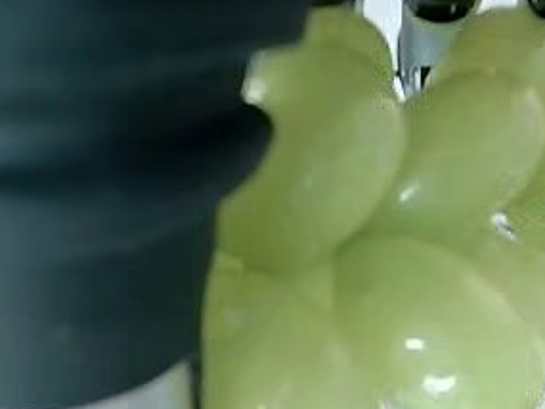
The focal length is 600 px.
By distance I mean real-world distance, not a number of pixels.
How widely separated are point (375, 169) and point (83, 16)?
4.4cm

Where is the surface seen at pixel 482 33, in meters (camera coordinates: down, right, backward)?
(-0.035, 0.043, -0.125)

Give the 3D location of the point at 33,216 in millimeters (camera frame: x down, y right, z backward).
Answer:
(1, -19, -52)

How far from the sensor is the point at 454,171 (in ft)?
0.281

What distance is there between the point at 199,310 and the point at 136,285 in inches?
0.40

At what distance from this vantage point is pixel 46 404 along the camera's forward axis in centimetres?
6.1

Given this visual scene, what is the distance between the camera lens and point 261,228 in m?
0.083

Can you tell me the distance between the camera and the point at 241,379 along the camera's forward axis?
79 mm

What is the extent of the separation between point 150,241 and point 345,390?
0.132 feet

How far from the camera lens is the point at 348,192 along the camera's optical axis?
0.081m

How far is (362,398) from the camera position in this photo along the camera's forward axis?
0.273ft

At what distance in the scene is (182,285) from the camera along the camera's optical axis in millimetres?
62

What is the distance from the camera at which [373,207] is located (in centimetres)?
8.6

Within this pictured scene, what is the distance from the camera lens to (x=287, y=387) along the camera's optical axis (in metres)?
0.079

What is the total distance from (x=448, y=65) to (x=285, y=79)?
6.5 centimetres

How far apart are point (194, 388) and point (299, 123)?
36 millimetres

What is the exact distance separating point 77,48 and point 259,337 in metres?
0.045

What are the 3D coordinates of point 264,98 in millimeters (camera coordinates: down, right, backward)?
(-13, -1, -81)
